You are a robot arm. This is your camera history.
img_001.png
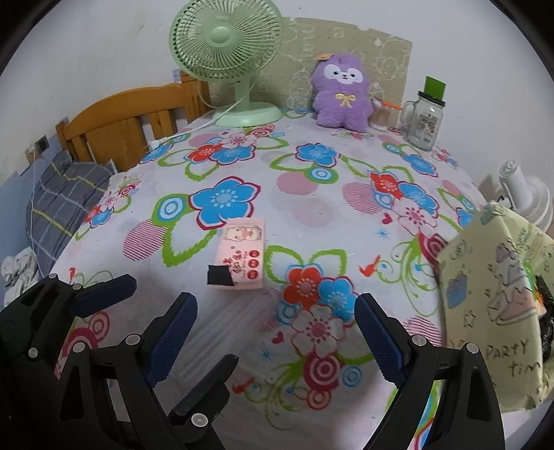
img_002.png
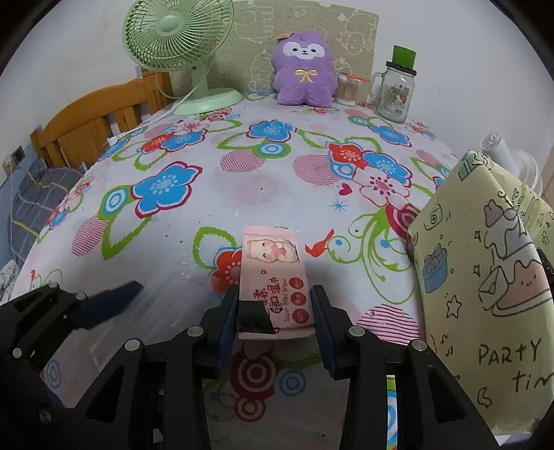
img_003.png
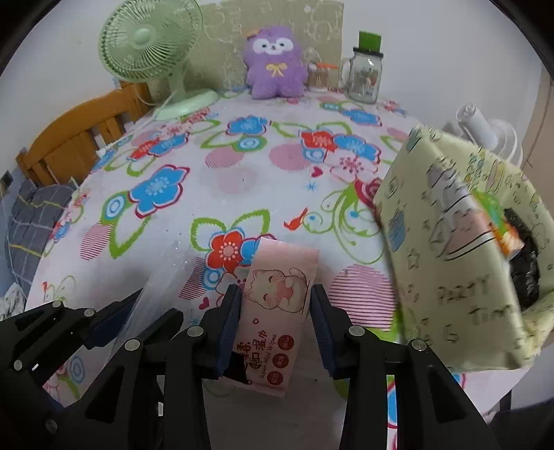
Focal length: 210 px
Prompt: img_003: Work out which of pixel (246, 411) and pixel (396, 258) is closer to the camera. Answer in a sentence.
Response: Of pixel (246, 411) and pixel (396, 258), the camera is closer to pixel (246, 411).

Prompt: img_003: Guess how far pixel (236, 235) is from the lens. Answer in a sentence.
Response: The distance from the camera to pixel (236, 235) is 18.6 cm.

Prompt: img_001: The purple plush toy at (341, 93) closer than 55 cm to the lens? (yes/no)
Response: yes

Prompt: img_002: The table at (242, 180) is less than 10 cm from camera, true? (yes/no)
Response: no

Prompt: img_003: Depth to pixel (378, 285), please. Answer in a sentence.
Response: Relative to the camera, pixel (378, 285) sits at a depth of 15.3 cm.

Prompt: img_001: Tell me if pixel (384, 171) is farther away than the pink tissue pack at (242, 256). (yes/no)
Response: yes

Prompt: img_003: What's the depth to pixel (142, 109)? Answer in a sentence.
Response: The estimated depth of pixel (142, 109) from the camera is 45.9 cm.

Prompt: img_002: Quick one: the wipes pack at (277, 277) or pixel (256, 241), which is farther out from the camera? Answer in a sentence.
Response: Of pixel (256, 241) and the wipes pack at (277, 277), the one sitting further away is pixel (256, 241).

